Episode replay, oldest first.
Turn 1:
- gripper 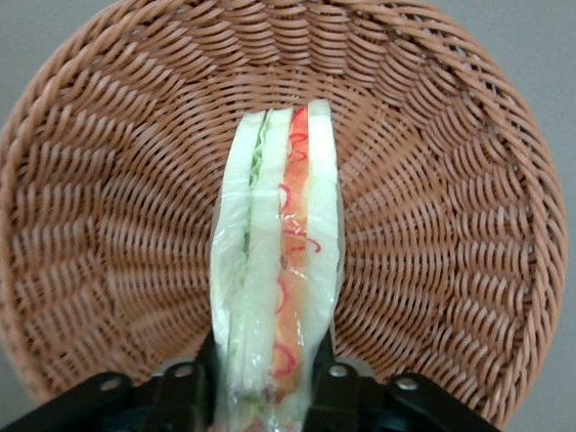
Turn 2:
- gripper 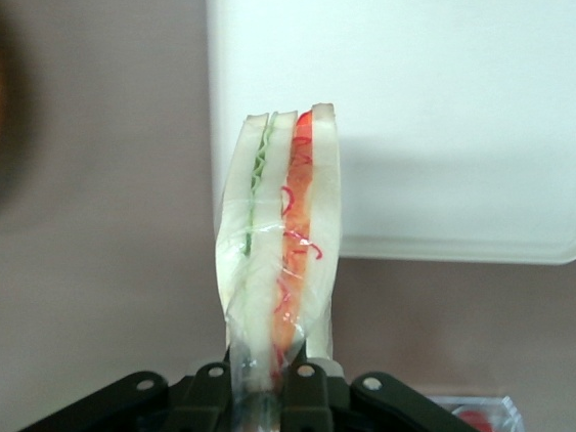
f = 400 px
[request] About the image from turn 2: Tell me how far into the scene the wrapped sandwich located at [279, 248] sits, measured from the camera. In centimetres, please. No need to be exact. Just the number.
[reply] 14
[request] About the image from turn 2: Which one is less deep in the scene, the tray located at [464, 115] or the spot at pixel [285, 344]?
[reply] spot at pixel [285, 344]
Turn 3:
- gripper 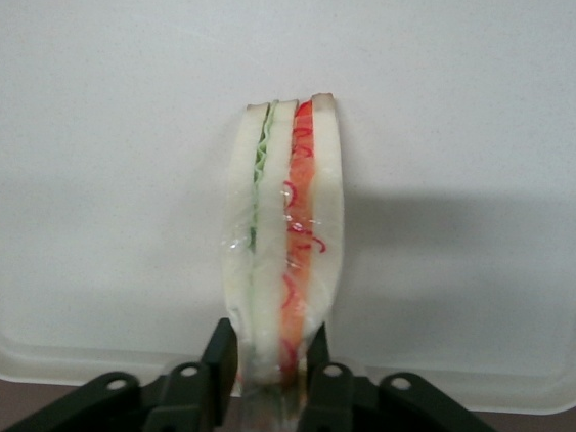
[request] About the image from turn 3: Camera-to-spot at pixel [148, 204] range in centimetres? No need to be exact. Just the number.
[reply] 23
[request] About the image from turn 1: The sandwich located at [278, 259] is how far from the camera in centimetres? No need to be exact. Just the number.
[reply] 15
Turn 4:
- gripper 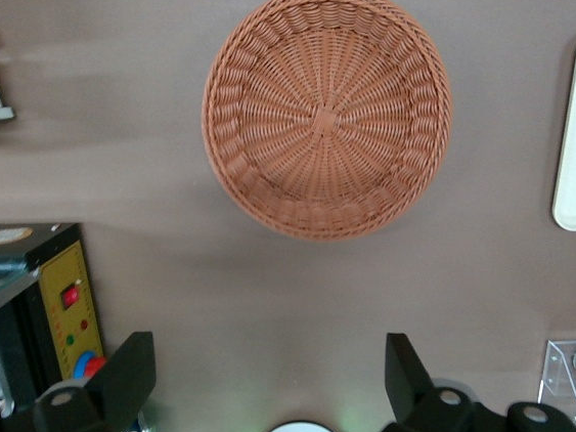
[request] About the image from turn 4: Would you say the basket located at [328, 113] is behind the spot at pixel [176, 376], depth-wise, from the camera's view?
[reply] No.
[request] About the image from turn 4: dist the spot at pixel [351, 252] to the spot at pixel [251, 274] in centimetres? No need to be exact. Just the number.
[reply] 15
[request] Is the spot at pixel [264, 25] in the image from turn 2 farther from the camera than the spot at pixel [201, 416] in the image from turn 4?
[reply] No.
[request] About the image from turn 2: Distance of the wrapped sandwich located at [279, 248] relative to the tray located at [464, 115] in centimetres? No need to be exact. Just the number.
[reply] 29
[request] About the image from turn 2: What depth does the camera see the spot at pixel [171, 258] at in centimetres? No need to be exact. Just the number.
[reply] 42
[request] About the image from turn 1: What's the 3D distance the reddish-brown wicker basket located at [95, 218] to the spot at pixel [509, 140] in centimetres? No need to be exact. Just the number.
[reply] 23
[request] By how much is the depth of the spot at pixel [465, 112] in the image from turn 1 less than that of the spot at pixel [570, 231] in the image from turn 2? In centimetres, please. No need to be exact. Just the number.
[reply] 20
